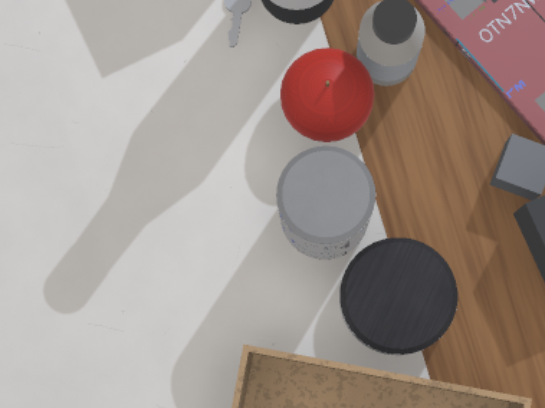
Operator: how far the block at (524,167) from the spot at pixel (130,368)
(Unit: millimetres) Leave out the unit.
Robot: 327
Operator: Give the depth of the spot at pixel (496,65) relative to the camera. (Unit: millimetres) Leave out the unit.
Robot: 992
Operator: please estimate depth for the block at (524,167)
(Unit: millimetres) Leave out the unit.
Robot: 958
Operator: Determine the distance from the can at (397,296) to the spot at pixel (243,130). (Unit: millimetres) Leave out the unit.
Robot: 176
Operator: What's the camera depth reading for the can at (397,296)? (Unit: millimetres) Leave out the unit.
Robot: 948
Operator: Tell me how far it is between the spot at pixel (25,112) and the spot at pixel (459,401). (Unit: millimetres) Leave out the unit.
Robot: 395
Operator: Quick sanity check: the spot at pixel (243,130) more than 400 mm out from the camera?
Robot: yes
